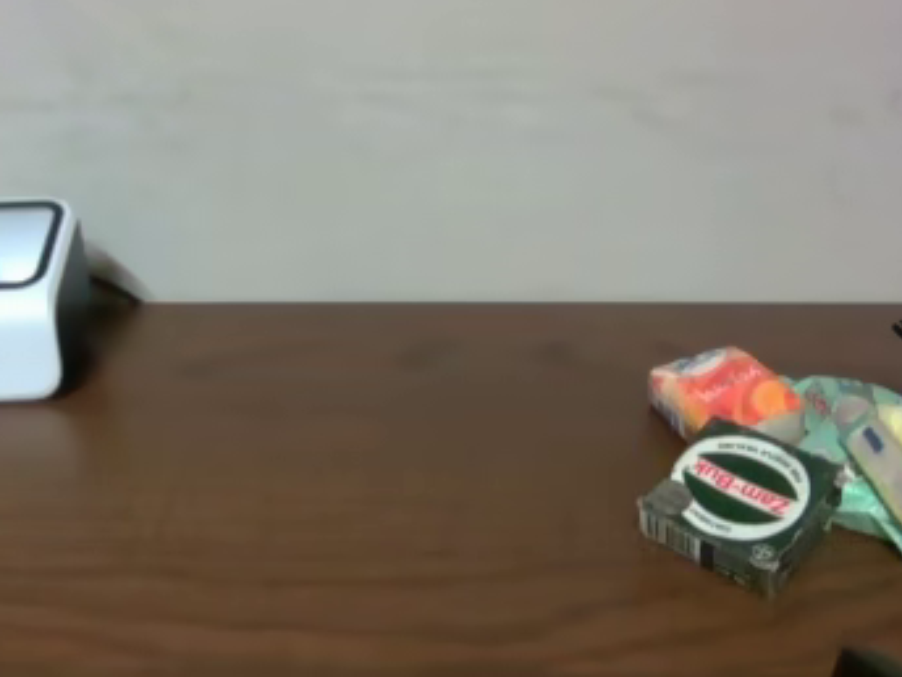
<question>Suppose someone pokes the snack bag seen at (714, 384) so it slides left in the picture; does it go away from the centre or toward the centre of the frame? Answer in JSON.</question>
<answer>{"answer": "toward the centre"}</answer>
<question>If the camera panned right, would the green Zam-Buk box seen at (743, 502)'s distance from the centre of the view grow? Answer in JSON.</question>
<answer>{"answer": "no"}</answer>
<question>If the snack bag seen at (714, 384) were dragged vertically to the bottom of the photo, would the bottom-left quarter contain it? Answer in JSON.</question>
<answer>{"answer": "no"}</answer>
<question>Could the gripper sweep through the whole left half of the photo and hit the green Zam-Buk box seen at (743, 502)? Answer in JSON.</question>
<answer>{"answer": "no"}</answer>
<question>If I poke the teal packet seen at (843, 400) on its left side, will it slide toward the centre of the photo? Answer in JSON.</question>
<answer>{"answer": "no"}</answer>
